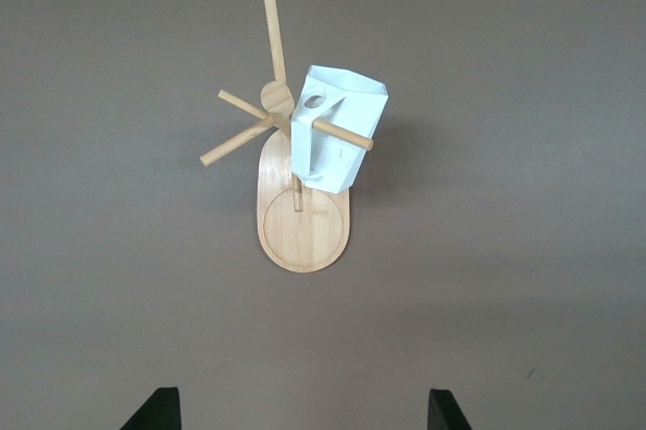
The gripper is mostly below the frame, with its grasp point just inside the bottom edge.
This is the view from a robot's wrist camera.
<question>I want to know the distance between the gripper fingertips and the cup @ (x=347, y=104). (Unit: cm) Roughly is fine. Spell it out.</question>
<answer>thirty centimetres</answer>
